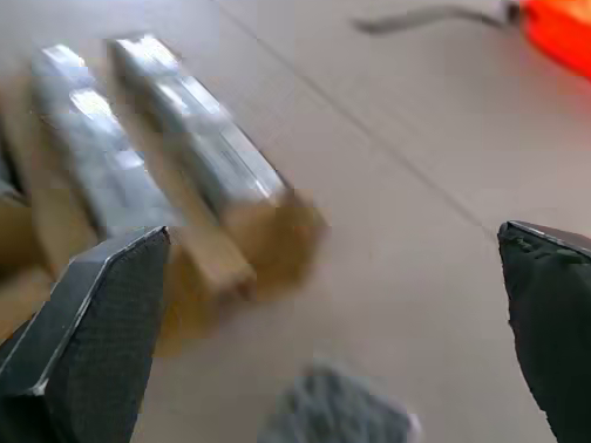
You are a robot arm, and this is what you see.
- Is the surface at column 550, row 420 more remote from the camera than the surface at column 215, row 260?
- No
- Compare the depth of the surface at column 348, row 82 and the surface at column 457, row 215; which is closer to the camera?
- The surface at column 457, row 215 is nearer the lens.
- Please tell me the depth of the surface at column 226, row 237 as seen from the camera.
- Approximately 0.195 metres.
